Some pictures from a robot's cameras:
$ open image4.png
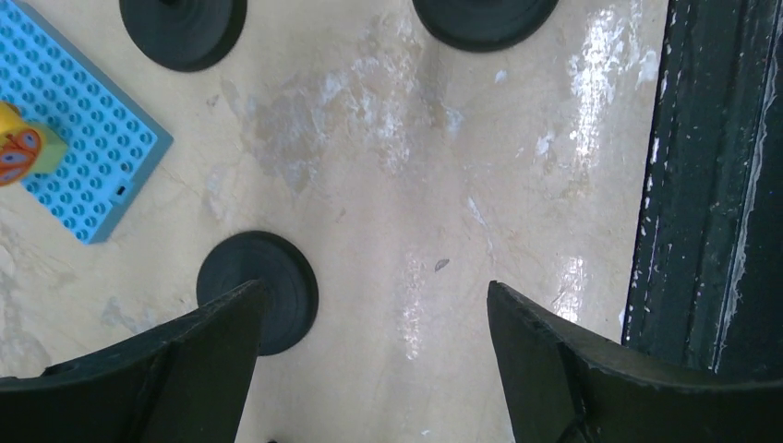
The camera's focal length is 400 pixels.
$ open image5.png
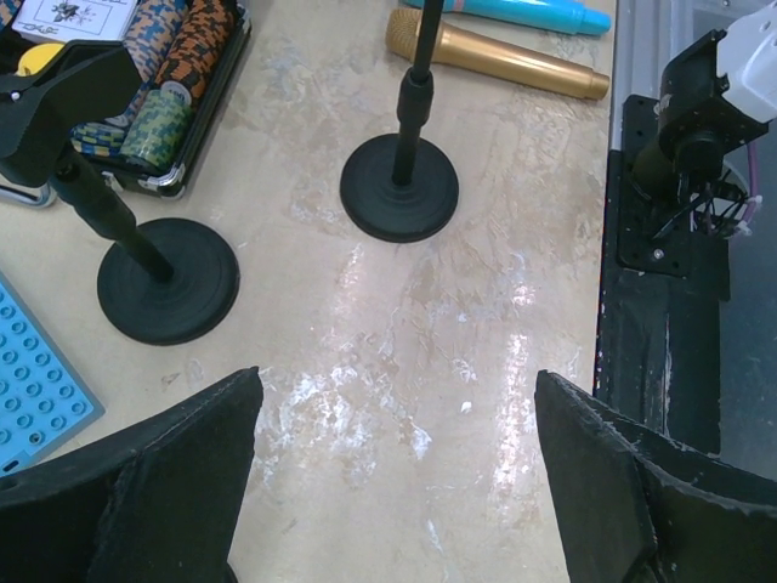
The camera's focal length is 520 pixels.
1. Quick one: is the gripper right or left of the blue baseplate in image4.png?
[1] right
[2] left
[1] right
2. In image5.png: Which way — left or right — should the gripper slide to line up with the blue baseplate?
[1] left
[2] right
[1] left
